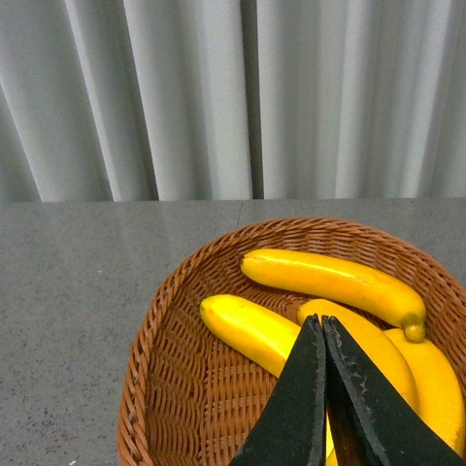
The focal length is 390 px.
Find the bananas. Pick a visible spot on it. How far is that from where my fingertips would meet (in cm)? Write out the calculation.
Where the fingertips would meet: at (306, 324), depth ≈ 10.0 cm
Bananas: at (328, 279), depth ≈ 37.0 cm
Ahead = object depth - fingertip depth = 37.0 - 10.0 = 27.0 cm
Right of the fingertips ≈ 4.2 cm
Down from the fingertips ≈ 1.7 cm
Total distance = √(ahead² + right² + down²) = √(27.0² + 4.2² + 1.7²) = 27.4 cm
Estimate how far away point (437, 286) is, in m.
0.34
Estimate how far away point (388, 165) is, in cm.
63.8
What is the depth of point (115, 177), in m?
0.61
